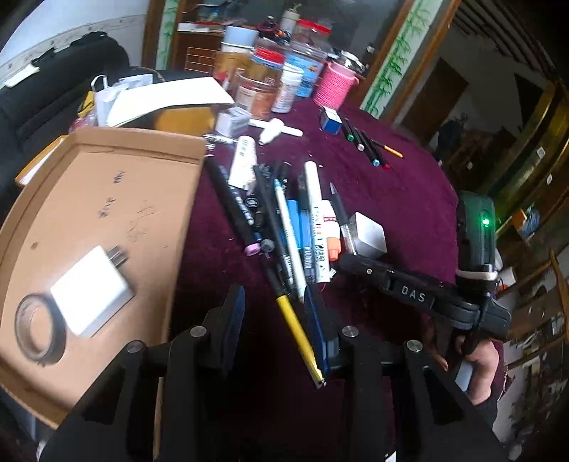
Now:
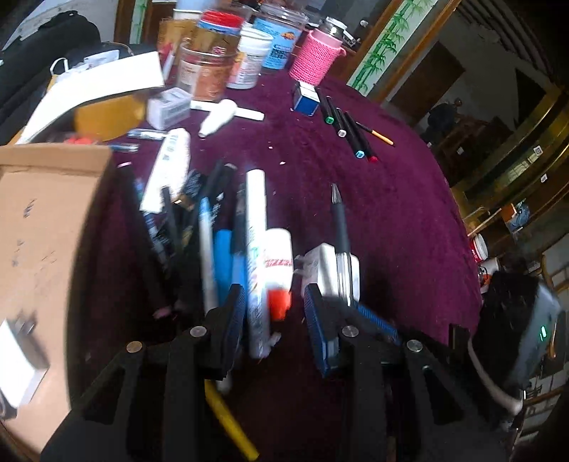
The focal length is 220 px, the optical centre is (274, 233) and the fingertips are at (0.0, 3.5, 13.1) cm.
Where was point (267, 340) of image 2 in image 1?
[328, 272]
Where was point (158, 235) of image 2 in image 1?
[246, 201]
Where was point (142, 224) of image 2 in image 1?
[231, 193]
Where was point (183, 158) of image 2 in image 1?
[253, 156]
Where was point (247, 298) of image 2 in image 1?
[314, 239]
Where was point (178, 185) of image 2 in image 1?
[254, 171]
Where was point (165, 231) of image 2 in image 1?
[251, 197]
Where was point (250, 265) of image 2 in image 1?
[314, 218]
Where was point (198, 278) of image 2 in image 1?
[281, 225]
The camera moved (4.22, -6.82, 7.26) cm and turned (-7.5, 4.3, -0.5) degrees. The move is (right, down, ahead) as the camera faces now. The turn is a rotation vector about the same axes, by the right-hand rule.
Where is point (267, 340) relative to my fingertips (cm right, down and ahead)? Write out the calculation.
Same point in image 1: (328, 272)
Lens distortion: too large to triangulate
Depth ≈ 14.7 cm
Right of the camera ≈ -0.5 cm
Down from the camera ≈ 7.9 cm
Offset = (right, down, depth) − fingertips = (-0.5, 7.9, 14.7) − (0.0, 3.5, 13.1) = (-0.5, 4.4, 1.6) cm
Is that point where the fingertips would close? no
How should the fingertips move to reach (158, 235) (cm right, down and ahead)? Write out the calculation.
Same point in image 1: (246, 201)
Lens distortion: too large to triangulate
Depth ≈ 15.5 cm
Right of the camera ≈ -9.0 cm
Down from the camera ≈ 0.2 cm
Offset = (right, down, depth) − fingertips = (-9.0, 0.2, 15.5) − (0.0, 3.5, 13.1) = (-9.0, -3.3, 2.4) cm
Is that point where the fingertips would close? no
